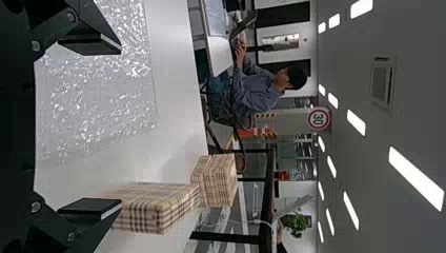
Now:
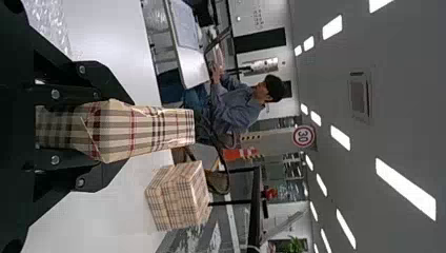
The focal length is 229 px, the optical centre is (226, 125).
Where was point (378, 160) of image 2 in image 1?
[392, 149]
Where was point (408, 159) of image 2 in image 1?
[423, 151]
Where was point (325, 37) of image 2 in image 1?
[353, 16]
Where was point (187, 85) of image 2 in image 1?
[214, 73]
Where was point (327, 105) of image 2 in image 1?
[346, 89]
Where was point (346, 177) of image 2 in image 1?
[357, 162]
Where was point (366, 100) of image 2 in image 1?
[388, 87]
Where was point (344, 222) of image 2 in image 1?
[350, 204]
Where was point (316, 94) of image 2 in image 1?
[336, 76]
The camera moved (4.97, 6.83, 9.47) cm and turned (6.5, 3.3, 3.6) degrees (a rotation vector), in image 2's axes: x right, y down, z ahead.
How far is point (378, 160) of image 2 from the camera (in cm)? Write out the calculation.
Same point in image 1: (392, 149)
Lens distortion: small
Corrected for the turn = (392, 149) rotated by (-6.5, -3.3, -3.6) degrees = (377, 164)
Shift in y = 164 - 160 = 4 px, too small to triangulate
Depth: about 332.1 cm
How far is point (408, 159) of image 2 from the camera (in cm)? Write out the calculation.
Same point in image 1: (423, 151)
Lens distortion: small
Corrected for the turn = (423, 151) rotated by (-6.5, -3.3, -3.6) degrees = (406, 164)
Shift in y = 164 - 159 = 5 px, too small to triangulate
Depth: about 269.3 cm
